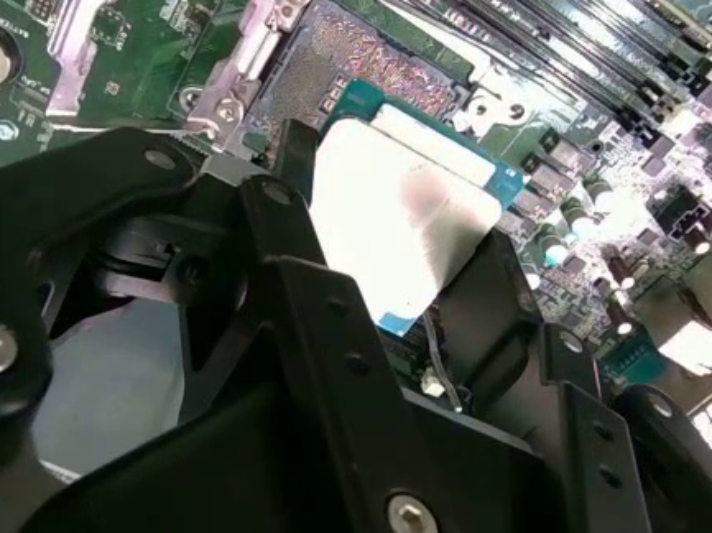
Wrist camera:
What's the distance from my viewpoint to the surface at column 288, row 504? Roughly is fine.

7 cm

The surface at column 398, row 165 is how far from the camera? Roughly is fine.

14 cm

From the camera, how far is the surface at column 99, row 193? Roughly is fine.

9 cm

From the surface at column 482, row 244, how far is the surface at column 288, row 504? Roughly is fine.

10 cm

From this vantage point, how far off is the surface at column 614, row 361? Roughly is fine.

28 cm

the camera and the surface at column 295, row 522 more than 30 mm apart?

yes

